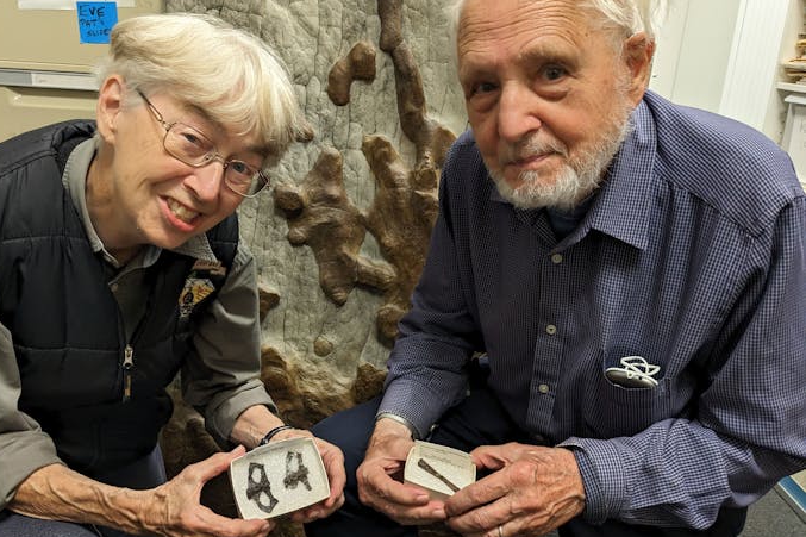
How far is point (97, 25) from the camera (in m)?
2.16
